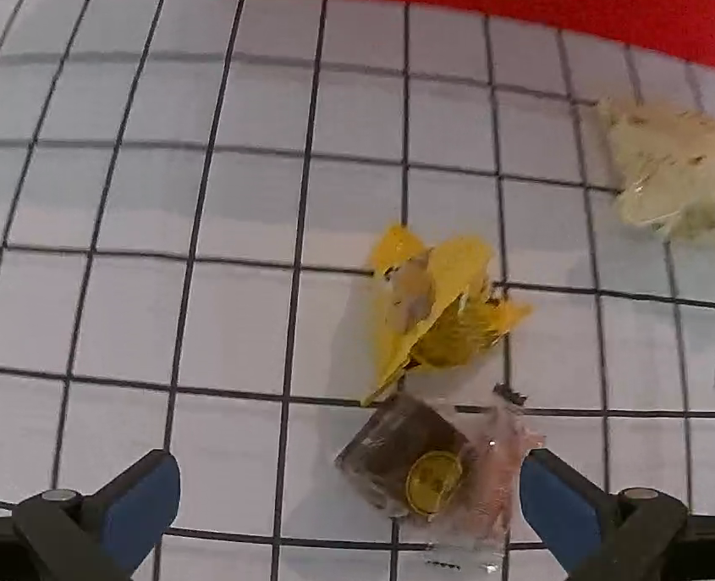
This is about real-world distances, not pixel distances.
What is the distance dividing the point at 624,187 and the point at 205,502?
0.662 ft

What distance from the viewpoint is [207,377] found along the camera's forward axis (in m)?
0.206

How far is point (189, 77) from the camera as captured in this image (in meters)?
0.248

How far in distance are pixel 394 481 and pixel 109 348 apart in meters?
0.106

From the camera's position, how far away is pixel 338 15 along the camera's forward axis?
26.8 cm

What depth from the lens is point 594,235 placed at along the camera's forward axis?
242 millimetres

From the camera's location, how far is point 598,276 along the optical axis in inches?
9.28

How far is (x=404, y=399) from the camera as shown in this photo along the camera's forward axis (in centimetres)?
18.5

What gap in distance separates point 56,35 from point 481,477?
0.257 metres

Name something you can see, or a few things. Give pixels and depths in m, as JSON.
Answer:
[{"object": "round yellow label", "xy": [425, 476], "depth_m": 0.178}, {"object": "pale green snack packet", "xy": [686, 176], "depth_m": 0.218}, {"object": "crumpled yellow snack wrapper", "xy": [437, 306], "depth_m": 0.184}]

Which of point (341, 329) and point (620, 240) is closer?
point (341, 329)

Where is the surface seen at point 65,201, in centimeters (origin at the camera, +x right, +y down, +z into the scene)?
(-11.1, -3.5, 22.3)

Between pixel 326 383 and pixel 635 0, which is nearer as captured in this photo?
pixel 326 383

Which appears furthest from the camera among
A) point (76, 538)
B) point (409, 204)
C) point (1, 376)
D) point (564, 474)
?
point (409, 204)

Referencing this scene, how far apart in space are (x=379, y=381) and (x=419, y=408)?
1.7 cm

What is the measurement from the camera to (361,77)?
25.7 cm

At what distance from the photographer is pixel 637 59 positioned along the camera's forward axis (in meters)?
0.283

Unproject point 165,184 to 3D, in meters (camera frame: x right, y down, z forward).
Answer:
(-0.072, -0.040, 0.229)
